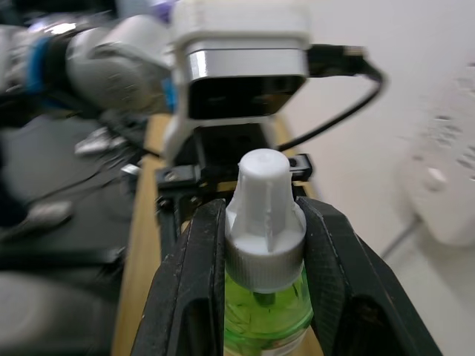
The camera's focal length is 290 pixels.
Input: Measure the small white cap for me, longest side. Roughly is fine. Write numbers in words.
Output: forty-four millimetres
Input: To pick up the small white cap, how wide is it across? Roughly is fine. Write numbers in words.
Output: twenty-four millimetres
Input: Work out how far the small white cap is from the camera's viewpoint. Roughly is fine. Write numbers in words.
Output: eighty-one millimetres
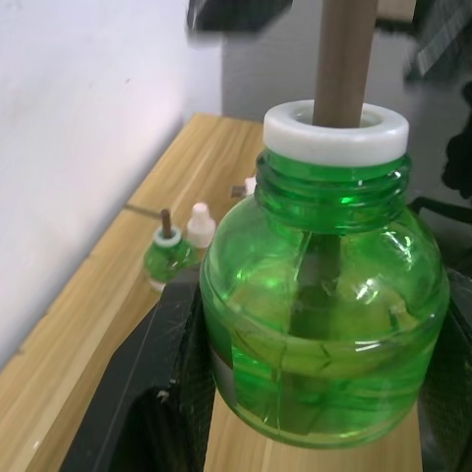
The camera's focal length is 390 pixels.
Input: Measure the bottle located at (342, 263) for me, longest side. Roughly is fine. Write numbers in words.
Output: sixty-four millimetres
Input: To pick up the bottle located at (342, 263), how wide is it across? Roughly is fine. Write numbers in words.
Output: forty-four millimetres
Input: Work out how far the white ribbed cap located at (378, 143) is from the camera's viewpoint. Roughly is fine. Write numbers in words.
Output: fifty-seven millimetres
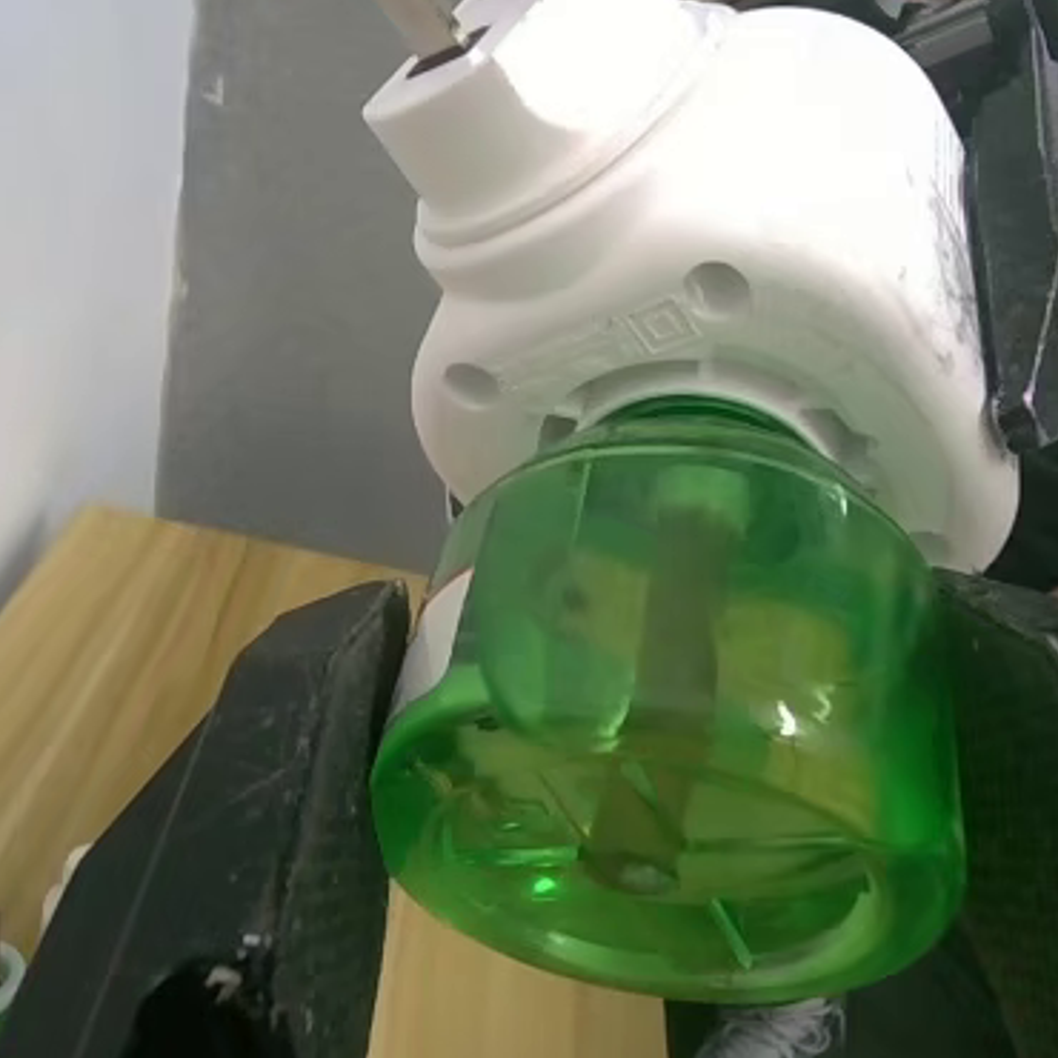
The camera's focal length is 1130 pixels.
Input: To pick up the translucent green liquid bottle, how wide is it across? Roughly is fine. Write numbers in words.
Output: forty millimetres
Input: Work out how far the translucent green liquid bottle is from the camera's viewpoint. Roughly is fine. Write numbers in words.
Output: seventy-four millimetres
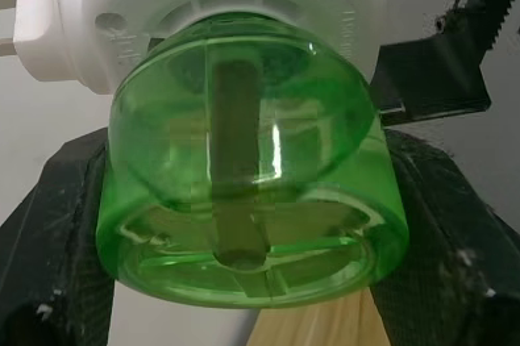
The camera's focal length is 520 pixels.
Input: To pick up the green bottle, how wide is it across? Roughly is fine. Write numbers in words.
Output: thirty-eight millimetres
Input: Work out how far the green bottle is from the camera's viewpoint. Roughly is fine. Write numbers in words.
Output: sixty-two millimetres
